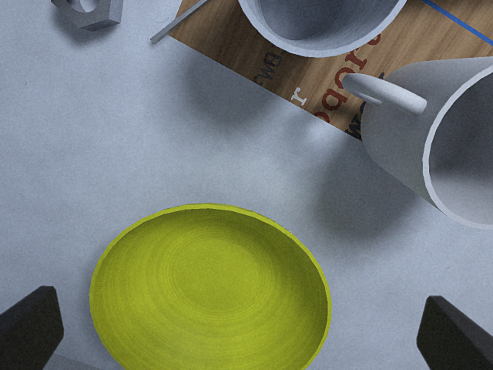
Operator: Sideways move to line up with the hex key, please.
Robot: 4.7 centimeters to the left.
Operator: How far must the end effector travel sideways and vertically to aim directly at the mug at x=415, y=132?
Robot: 9.0 centimeters to the right, 3.5 centimeters up.
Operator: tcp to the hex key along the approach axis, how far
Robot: Approx. 18.0 centimeters.
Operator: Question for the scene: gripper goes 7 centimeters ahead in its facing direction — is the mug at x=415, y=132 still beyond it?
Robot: Yes.
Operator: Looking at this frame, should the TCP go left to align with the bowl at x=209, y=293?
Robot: Yes.
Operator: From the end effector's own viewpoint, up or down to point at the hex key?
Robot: Up.
